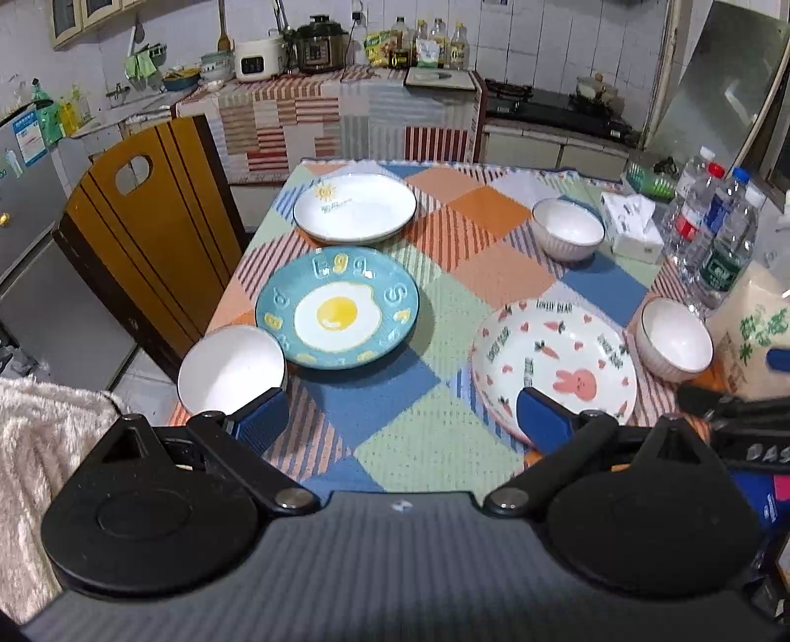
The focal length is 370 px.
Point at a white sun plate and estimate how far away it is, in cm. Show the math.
Position in the image: (354, 208)
Edge pixels: (294, 209), (416, 209)
Size in pixels = 416 − 294 = 122 px
True size ≈ 19.8 cm
Depth = focal length × true size ÷ size in pixels = 370 × 19.8 ÷ 122 = 60.0 cm
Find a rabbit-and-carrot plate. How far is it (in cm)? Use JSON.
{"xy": [553, 366], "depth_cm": 39.7}
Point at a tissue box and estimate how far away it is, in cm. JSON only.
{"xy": [632, 227], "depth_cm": 51.2}
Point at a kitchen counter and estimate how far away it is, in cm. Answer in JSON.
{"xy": [346, 99], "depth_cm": 124.4}
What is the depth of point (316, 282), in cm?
48.5
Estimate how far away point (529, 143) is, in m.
1.32
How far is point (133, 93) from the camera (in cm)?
149.8
